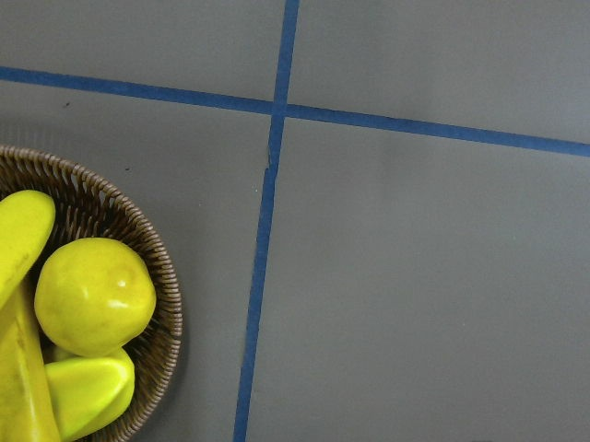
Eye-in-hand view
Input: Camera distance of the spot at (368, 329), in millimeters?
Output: The camera is 346 mm from the spot at (368, 329).
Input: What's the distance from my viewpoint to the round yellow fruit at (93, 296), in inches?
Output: 10.1 in from the camera.
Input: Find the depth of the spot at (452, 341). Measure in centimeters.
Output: I'd say 35.1 cm.
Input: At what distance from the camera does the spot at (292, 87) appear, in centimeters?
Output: 32.8 cm, roughly.
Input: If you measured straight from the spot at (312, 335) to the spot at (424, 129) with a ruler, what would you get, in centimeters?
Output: I'd say 18.7 cm.
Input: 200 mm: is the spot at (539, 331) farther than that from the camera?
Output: yes
